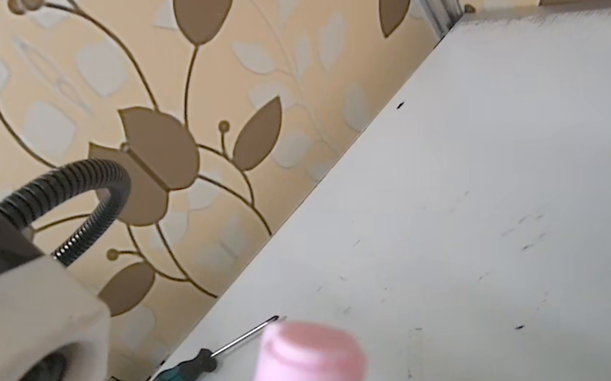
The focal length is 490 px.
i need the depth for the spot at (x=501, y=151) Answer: 54.5 centimetres.
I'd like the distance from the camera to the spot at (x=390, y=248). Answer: 54.2 centimetres.
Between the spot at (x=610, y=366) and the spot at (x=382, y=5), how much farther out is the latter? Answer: 44.1 centimetres.
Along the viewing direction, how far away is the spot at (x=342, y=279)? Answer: 55.1 centimetres.
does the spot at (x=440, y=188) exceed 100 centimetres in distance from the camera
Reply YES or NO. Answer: NO.
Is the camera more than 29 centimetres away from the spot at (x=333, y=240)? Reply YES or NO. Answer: YES.
